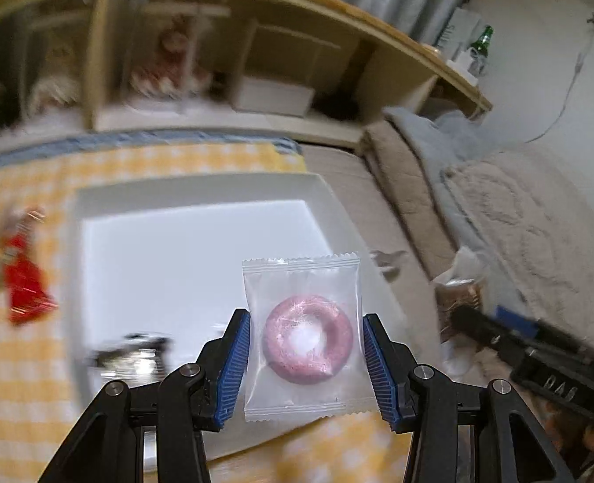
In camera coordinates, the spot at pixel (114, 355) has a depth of 177 millimetres.
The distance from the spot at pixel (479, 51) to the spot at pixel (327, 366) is 1052 millimetres.
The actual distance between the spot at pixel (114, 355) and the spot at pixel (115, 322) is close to 49 millimetres.
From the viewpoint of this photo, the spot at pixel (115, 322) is 216 millimetres away.
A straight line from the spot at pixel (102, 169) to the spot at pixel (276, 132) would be 322 millimetres long.
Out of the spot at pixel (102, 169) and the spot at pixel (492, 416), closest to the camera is the spot at pixel (492, 416).
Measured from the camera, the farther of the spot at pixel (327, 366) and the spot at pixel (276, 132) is the spot at pixel (276, 132).
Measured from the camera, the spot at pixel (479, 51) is 617 millimetres away.
